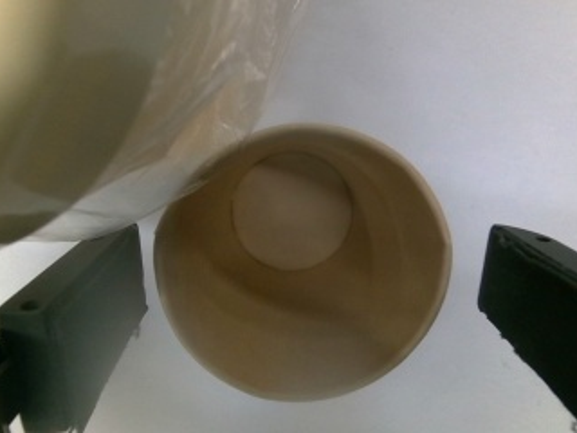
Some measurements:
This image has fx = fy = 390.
The spot at (166, 226) lies at roughly 89 mm from the camera.
The spot at (255, 358) lies at roughly 111 mm from the camera.
The spot at (532, 150) lies at roughly 176 mm from the camera.
The spot at (550, 157) lies at roughly 177 mm from the camera.
The spot at (516, 177) lies at roughly 178 mm from the camera.
The spot at (532, 412) lies at roughly 201 mm from the camera.
From the look of it, the spot at (505, 219) is 181 mm from the camera.
